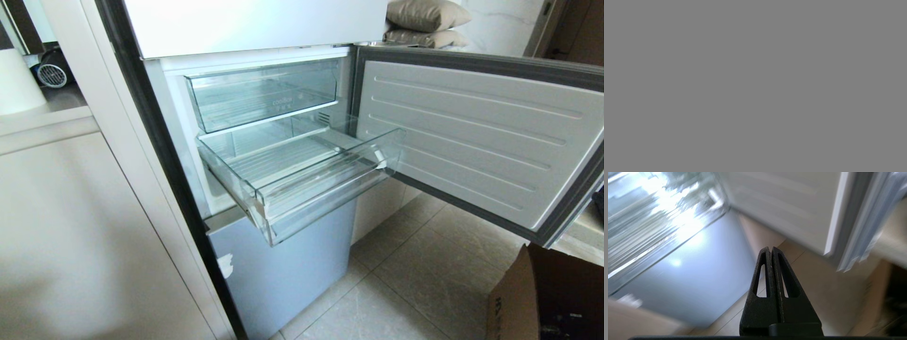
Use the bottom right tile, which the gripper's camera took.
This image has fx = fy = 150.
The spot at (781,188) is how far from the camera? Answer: 0.295 metres.
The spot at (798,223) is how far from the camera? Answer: 0.326 metres.
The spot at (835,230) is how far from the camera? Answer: 0.280 metres.
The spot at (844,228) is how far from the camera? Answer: 0.269 metres.
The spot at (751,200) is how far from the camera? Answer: 0.395 metres.
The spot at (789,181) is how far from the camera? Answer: 0.272 metres.
